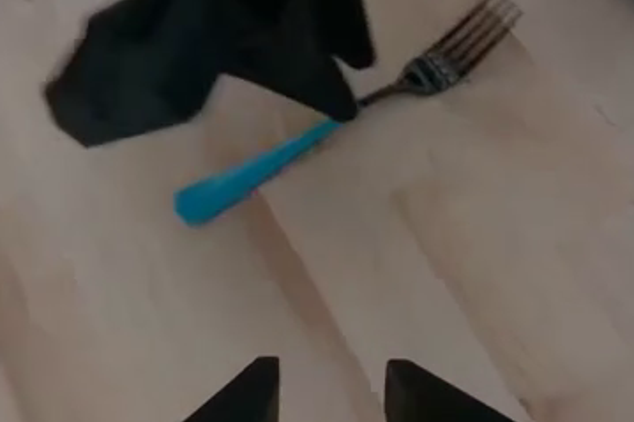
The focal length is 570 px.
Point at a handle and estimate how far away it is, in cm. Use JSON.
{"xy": [209, 196], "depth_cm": 26.2}
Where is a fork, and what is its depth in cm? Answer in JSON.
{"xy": [433, 73], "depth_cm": 26.2}
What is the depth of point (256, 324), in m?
0.24
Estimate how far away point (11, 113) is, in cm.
29.6
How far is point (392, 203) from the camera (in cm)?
25.0
